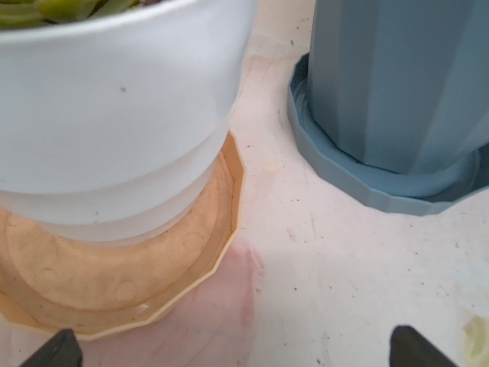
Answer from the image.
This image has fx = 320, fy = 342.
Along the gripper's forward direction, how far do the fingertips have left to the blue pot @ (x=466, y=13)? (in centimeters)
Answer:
5.4 cm in the pointing direction.
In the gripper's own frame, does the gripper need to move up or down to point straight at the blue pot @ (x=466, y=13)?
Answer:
You'd move up.
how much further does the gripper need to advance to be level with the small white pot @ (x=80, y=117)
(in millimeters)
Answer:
Approx. 6 mm.
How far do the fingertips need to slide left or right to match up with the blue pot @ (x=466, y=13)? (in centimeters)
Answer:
7.7 cm right, approximately.
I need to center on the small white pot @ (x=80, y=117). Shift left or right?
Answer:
Pretty sure it's left.
